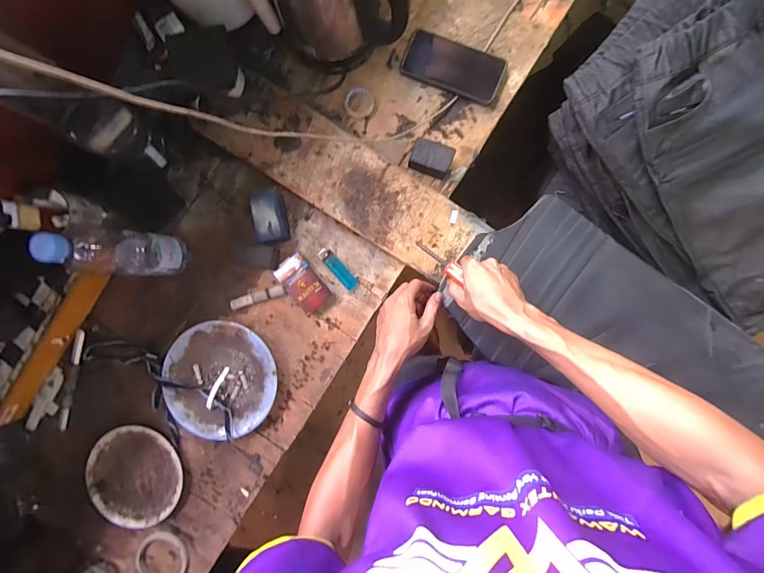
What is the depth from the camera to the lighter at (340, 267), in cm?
61.3
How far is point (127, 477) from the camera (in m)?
0.623
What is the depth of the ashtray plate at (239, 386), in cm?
61.8
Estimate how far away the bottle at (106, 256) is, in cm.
51.6
